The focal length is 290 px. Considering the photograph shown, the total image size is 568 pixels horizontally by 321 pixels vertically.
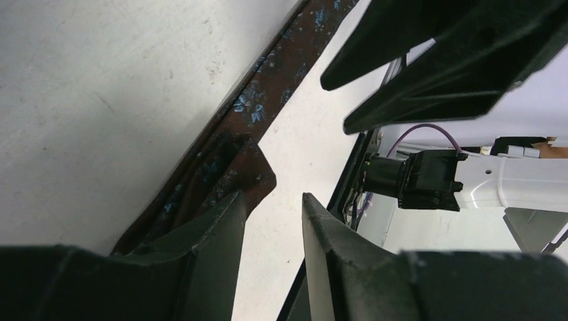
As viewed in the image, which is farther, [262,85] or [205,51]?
[262,85]

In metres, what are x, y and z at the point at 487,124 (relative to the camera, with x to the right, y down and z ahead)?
(0.457, -0.090, 0.640)

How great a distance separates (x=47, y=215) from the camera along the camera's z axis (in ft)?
0.357

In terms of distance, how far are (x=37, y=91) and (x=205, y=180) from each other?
82mm

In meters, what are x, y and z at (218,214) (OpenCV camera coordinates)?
(-0.024, 0.018, 0.106)

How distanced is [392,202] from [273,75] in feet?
2.563

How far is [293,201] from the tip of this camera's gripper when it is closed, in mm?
145

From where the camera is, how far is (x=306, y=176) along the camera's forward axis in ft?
1.015

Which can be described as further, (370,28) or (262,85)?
(262,85)

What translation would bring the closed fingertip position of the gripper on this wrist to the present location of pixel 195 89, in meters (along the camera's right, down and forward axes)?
(-0.043, -0.058, 0.010)

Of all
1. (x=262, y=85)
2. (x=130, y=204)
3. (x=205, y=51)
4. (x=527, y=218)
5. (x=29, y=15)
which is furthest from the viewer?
(x=527, y=218)

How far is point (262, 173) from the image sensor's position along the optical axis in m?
0.168

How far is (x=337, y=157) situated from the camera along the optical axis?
38.3 centimetres

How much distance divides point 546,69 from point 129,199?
679 millimetres

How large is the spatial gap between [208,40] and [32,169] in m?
0.104

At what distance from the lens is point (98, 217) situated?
126 mm

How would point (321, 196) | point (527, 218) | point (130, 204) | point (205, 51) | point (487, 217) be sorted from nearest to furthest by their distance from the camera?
1. point (130, 204)
2. point (205, 51)
3. point (321, 196)
4. point (527, 218)
5. point (487, 217)

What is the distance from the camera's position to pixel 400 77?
142 millimetres

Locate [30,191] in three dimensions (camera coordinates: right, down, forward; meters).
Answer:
(-0.091, 0.010, 0.103)

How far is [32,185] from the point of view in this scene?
0.103 m

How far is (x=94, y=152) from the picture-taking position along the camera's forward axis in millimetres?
120

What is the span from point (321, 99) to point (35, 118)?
0.805 feet

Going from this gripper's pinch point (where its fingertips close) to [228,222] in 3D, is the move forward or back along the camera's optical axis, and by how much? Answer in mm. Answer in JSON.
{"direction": "back", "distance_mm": 42}

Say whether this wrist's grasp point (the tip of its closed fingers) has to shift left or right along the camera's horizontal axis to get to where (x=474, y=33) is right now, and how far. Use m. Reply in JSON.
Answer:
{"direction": "right", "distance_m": 0.082}

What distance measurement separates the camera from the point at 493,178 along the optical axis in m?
0.364

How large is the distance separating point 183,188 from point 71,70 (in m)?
0.073

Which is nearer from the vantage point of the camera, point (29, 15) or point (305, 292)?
point (29, 15)
